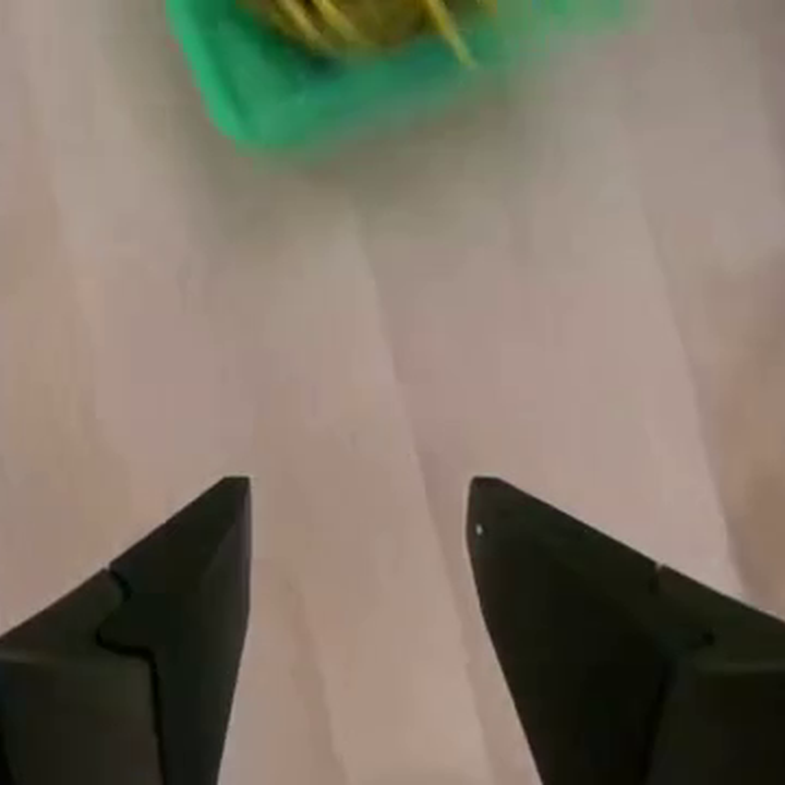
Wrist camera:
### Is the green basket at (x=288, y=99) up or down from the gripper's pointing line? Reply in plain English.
Move up.

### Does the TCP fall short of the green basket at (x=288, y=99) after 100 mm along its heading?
yes

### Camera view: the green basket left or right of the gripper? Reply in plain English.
Should be left.

